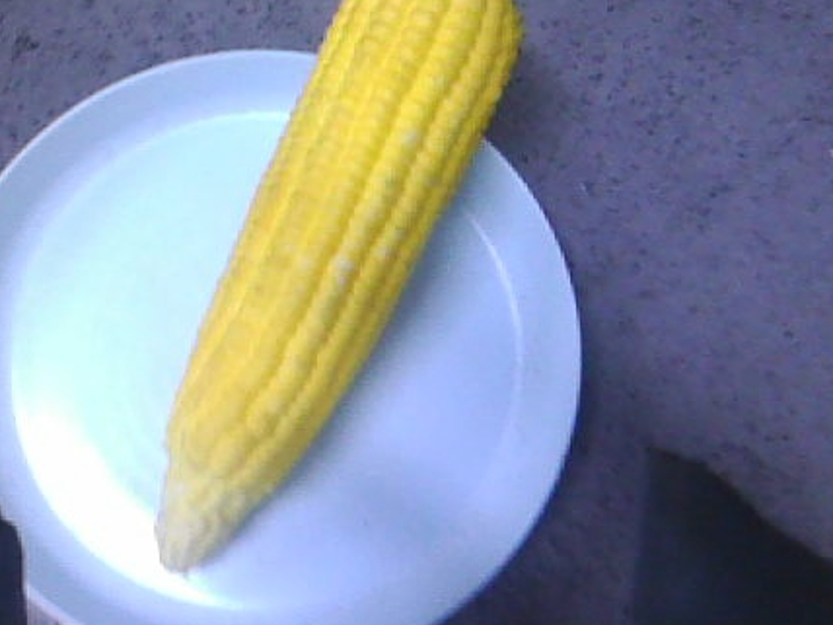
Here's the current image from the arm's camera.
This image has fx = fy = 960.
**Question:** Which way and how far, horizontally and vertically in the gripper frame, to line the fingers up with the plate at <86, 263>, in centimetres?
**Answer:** Move 7.6 centimetres to the left and 2.2 centimetres down.

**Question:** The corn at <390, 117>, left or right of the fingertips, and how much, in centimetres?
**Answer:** Best guess: 1.4 centimetres to the right.

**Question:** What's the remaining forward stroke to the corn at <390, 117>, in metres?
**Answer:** About 0.142 metres along the axis.

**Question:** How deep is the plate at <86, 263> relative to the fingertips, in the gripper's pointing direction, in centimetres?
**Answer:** 18.3 centimetres or so.

